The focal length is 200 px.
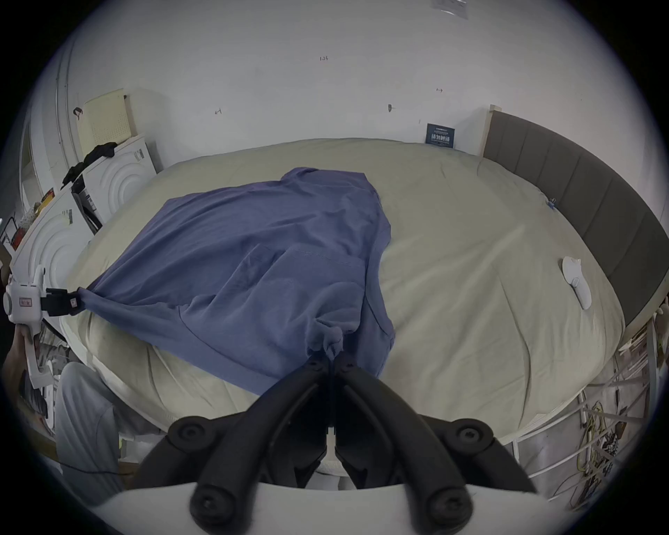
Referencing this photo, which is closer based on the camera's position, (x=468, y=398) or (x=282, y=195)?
(x=468, y=398)

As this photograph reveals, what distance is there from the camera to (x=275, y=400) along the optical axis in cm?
6.2

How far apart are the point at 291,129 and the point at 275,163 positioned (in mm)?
516

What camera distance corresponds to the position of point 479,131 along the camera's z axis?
77.8 centimetres

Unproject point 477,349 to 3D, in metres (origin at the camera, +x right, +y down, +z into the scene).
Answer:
(0.171, 0.097, 0.183)

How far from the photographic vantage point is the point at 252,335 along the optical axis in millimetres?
172

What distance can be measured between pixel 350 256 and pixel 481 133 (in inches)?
50.54

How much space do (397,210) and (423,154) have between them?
512 mm

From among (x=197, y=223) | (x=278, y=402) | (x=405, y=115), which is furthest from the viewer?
(x=405, y=115)

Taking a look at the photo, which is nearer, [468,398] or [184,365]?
[468,398]

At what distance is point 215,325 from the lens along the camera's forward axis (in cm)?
17.6

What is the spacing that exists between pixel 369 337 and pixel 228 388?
16.1 cm

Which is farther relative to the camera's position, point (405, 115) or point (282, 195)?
point (405, 115)

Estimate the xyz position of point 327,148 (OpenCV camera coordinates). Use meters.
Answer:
(-0.031, -0.491, 0.719)

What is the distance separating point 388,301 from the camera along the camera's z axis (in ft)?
0.783

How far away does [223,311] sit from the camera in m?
0.188

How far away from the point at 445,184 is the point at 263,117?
1009mm

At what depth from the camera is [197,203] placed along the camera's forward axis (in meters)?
0.352

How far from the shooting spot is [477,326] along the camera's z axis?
0.203 metres

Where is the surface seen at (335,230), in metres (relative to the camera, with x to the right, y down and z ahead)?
(0.001, -0.052, 0.274)

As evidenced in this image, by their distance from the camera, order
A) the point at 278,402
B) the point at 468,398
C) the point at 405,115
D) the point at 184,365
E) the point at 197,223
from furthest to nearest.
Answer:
the point at 405,115 > the point at 197,223 > the point at 184,365 > the point at 468,398 > the point at 278,402

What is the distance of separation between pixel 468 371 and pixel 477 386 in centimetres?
2.1

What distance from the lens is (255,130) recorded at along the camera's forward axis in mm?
906
